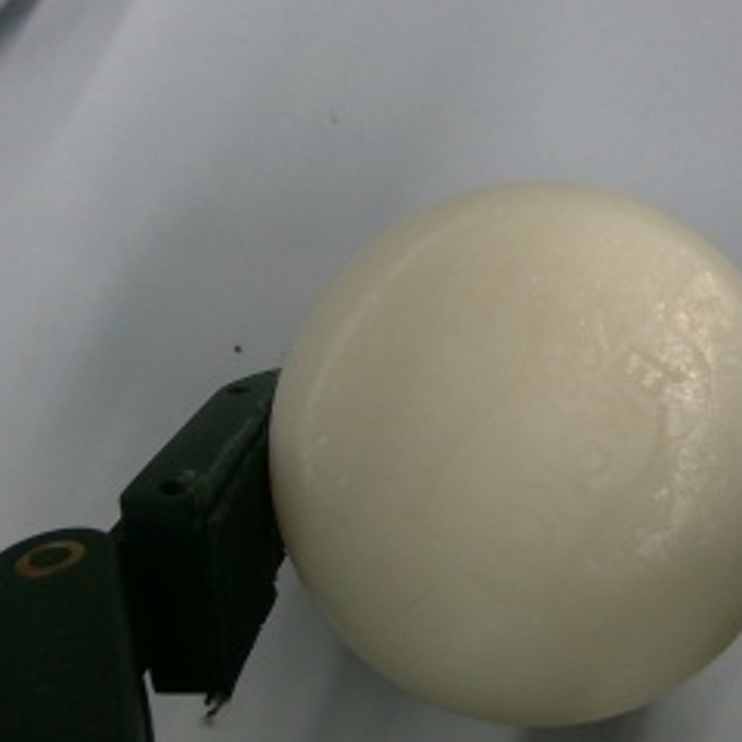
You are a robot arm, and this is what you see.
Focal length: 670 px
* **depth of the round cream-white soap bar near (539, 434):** 7 centimeters.
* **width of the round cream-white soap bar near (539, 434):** 6 centimeters.
